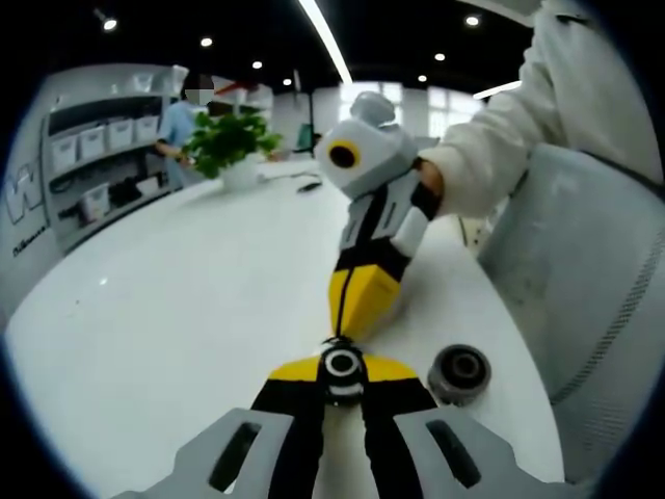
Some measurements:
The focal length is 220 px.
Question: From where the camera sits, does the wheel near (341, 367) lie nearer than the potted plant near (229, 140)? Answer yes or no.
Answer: Yes

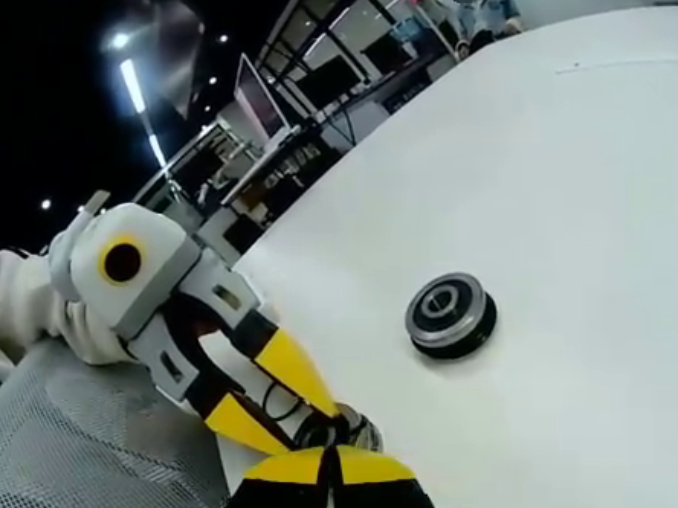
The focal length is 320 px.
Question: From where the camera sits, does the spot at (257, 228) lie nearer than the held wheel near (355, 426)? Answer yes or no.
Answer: No

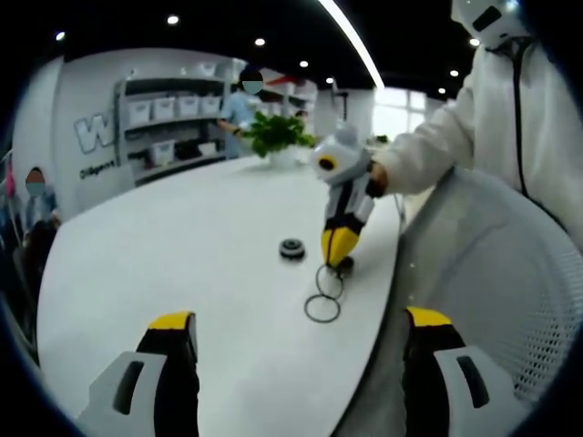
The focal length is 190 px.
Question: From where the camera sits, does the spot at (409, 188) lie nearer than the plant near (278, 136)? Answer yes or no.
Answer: Yes

